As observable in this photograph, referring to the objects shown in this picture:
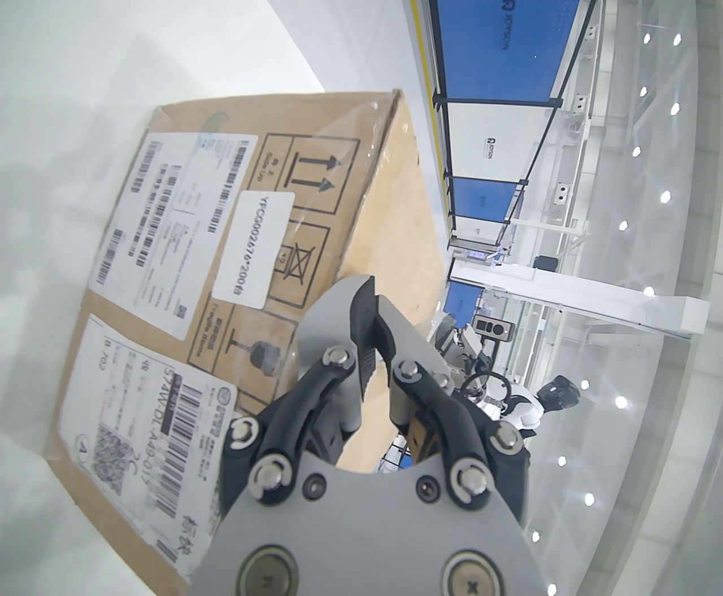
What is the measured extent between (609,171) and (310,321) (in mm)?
6196

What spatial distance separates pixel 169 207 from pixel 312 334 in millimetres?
109

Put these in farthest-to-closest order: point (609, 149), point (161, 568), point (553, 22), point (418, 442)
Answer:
1. point (609, 149)
2. point (553, 22)
3. point (161, 568)
4. point (418, 442)

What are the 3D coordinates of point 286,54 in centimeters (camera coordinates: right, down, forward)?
(-7.5, -21.9, 23.0)

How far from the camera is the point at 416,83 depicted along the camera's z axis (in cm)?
208.1

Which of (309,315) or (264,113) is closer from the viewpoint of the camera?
(309,315)

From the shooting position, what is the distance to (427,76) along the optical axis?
7.334ft

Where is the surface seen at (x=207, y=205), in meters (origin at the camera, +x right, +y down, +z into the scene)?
(-0.078, -0.045, 0.127)

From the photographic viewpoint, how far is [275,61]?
0.224 m

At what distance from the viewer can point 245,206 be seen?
121 millimetres

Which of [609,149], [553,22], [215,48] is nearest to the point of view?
[215,48]

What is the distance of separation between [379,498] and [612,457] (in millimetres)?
5080

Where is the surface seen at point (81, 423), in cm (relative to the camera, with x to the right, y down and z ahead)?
(-15.0, 6.5, 12.9)

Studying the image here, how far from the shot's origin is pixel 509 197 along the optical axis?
3751mm

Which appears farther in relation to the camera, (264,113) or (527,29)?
(527,29)

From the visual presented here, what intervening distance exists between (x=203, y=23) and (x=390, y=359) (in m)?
0.247

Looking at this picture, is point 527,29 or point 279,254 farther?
point 527,29

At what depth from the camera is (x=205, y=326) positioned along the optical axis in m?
0.114

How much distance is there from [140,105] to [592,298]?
458.5 centimetres

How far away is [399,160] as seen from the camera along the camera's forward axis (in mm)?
123

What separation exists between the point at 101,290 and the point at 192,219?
7.1 cm

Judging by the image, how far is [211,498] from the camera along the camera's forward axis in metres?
0.100

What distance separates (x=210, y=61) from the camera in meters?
0.177
